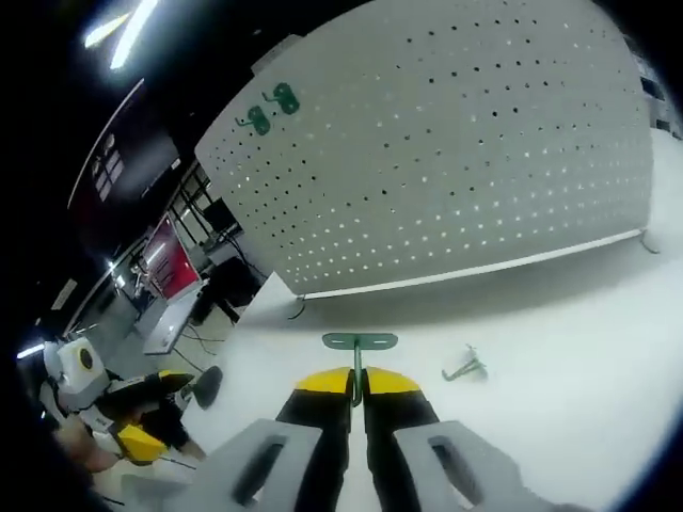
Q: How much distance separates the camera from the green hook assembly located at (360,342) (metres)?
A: approximately 0.129 m
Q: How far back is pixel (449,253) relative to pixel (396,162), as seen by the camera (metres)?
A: approximately 0.056 m
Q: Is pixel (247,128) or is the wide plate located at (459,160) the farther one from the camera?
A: pixel (247,128)
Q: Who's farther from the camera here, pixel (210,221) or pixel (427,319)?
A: pixel (210,221)
